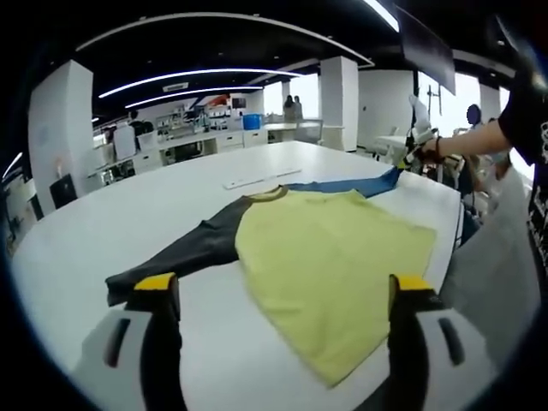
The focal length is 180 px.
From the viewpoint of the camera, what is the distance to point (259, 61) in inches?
161.74

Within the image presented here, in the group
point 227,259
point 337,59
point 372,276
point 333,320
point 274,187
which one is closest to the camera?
point 333,320

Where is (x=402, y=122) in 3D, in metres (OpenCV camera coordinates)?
(3.329, -2.192, 3.816)

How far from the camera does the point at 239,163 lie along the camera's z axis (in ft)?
2.651

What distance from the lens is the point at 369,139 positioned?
190.50 inches

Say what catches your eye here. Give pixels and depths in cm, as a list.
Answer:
- white worktop [128,214]: 41.1 cm
- shirt [330,265]: 26.6 cm

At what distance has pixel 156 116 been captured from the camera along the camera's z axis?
189.46 inches

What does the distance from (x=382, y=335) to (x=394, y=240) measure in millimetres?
205

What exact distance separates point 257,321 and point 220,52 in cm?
499.3

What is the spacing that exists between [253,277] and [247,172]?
50.6 centimetres

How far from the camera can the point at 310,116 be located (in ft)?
17.617

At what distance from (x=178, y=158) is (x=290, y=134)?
7.017 feet

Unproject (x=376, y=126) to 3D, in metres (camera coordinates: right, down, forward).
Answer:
(2.796, -2.233, 4.517)

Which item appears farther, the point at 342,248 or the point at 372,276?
the point at 342,248

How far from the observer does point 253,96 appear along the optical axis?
6.233 metres

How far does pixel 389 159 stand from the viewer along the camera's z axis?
2276 millimetres

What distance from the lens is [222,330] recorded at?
171mm

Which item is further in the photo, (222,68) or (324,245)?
(222,68)
